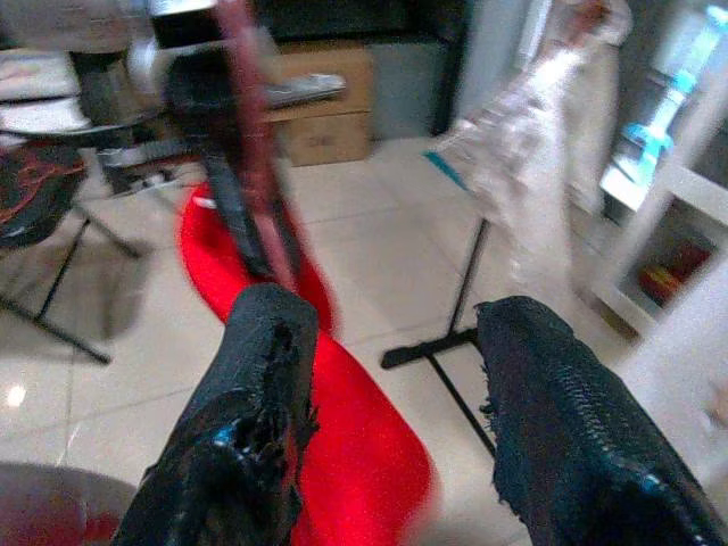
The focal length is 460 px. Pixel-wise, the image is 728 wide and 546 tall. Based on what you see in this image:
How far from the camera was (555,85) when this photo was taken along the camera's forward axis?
23.26 inches

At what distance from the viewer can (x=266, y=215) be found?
0.201 meters

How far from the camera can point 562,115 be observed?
607 millimetres

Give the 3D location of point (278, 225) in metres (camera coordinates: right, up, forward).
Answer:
(-0.038, 0.019, 0.205)

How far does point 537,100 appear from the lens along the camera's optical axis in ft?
1.975

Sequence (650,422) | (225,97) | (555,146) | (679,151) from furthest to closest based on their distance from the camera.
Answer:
(679,151) → (555,146) → (225,97) → (650,422)

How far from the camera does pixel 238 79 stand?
17.6cm

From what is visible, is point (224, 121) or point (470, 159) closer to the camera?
point (224, 121)

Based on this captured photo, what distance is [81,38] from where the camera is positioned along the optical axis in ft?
0.638

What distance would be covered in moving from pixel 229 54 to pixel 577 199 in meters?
0.685

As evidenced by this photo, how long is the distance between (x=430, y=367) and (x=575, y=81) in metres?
0.681

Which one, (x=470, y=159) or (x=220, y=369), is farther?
(x=470, y=159)

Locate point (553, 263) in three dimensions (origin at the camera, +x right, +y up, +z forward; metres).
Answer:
(0.291, 0.006, 0.686)

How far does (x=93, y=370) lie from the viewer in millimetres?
1050

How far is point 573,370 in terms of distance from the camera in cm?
6.9

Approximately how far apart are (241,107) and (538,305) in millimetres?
140

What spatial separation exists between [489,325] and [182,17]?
16.6 centimetres

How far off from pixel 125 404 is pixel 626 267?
1.213m

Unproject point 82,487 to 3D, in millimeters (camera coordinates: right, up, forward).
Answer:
(-253, -200, 409)

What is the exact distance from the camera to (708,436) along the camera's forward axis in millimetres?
521

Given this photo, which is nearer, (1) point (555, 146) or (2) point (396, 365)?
(1) point (555, 146)

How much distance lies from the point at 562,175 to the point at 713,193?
20.21 inches

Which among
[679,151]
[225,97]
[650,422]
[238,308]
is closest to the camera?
[650,422]
